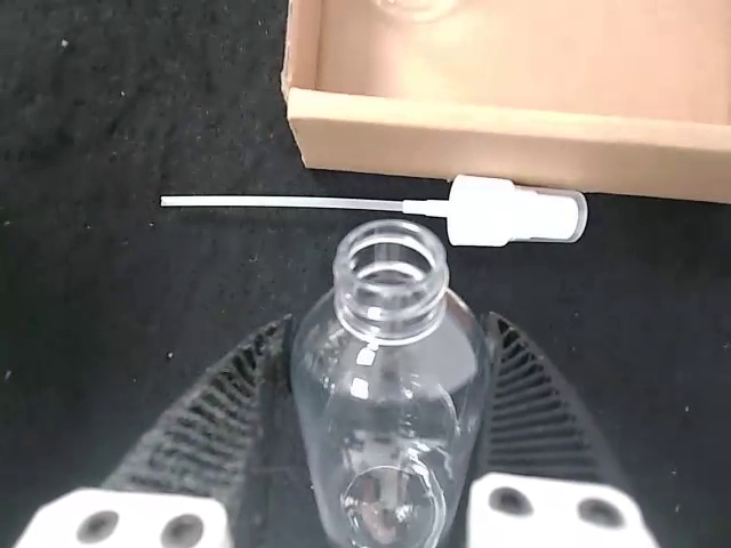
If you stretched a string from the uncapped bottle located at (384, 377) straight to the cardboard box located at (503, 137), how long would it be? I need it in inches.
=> 2.6 in
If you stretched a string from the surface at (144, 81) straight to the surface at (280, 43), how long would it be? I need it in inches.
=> 2.0 in
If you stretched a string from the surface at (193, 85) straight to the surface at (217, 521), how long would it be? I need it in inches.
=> 6.1 in
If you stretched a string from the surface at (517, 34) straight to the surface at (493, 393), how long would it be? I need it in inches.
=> 5.5 in
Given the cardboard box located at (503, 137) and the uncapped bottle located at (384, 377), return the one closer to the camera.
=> the uncapped bottle
